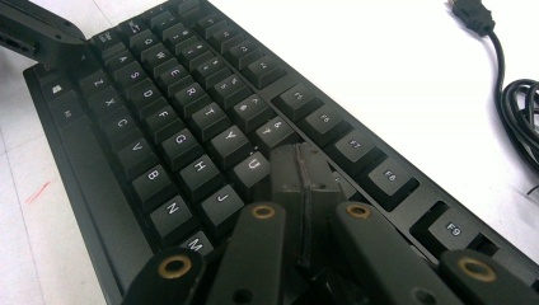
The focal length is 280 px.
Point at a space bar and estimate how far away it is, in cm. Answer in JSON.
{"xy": [123, 243], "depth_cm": 10.8}
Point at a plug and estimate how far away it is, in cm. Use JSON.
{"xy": [482, 17], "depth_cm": 18.5}
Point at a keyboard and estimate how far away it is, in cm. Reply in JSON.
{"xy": [169, 117], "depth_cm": 13.7}
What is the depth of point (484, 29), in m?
0.18
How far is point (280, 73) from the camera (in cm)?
14.9
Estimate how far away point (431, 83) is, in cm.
16.6
